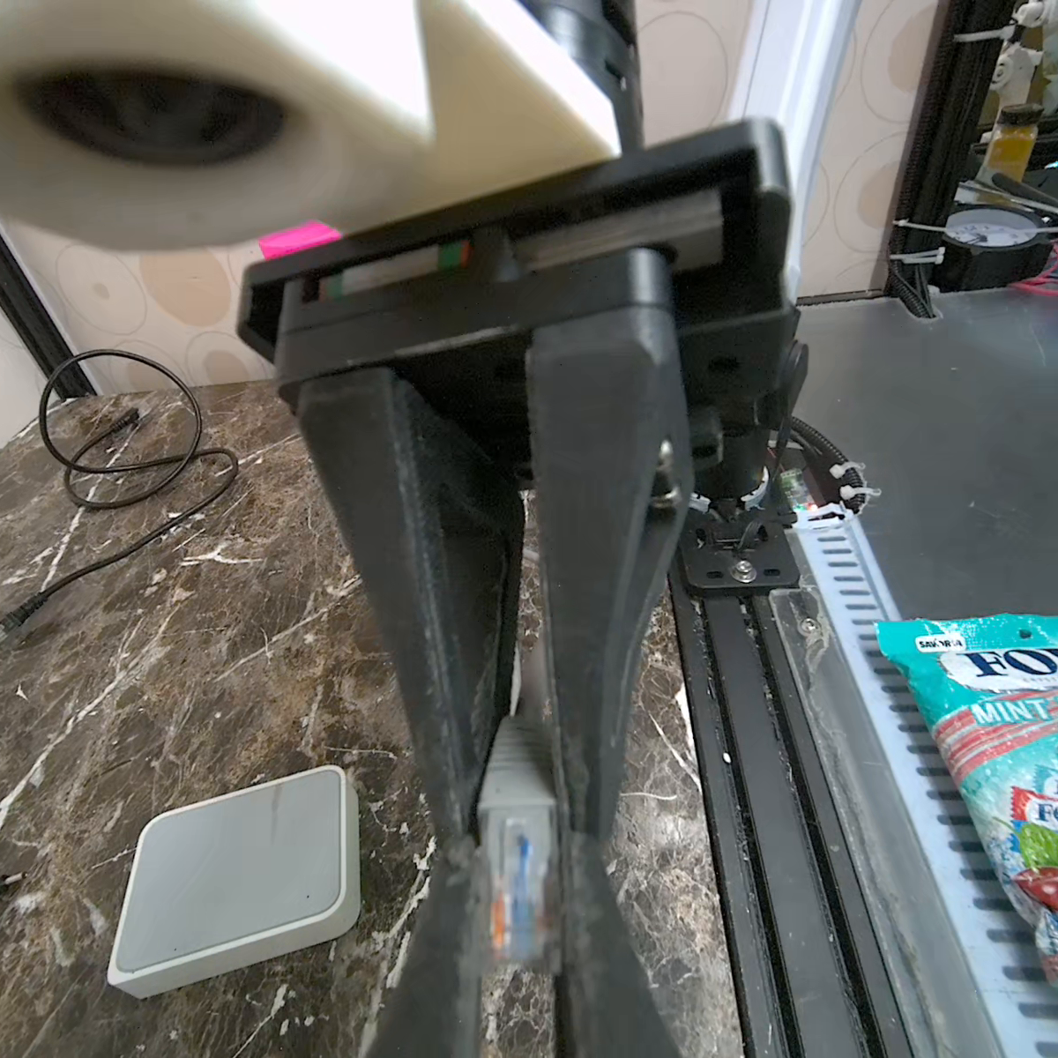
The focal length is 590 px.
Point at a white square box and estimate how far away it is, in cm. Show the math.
Location: (241, 880)
Edge pixels: (205, 800), (255, 964)
Span in pixels = √((255 - 205)² + (964 - 800)²) = 171 px
Actual span ≈ 7.7 cm
Distance = focal length · actual span / span in pixels = 590 · 7.7 / 171 = 26.6 cm
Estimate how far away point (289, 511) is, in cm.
50.7
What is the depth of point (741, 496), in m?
0.413
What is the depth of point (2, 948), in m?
0.288
